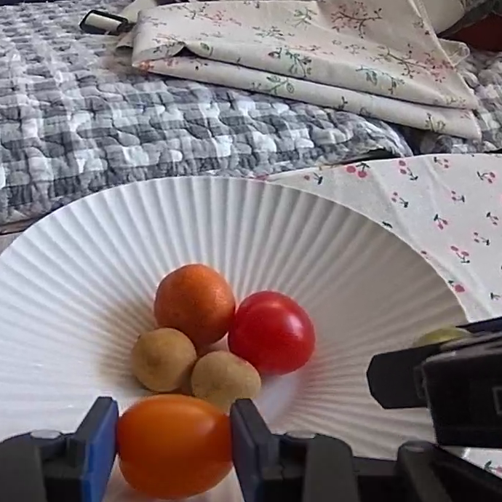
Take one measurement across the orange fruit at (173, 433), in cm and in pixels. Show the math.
Actual size ≈ 3.1 cm
Edges: (172, 394), (176, 501)
Size in pixels = sqrt((176 - 172)^2 + (501 - 394)^2) = 107 px
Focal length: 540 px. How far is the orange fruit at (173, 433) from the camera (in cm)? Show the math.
Distance from the camera = focal length * actual size / size in pixels = 540 * 3.1 / 107 = 15.6 cm
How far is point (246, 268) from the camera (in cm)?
27.8
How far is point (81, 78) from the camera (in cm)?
38.5
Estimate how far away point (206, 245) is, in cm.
28.3
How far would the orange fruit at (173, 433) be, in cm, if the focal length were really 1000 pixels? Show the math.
Distance from the camera = focal length * actual size / size in pixels = 1000 * 3.1 / 107 = 29.0 cm
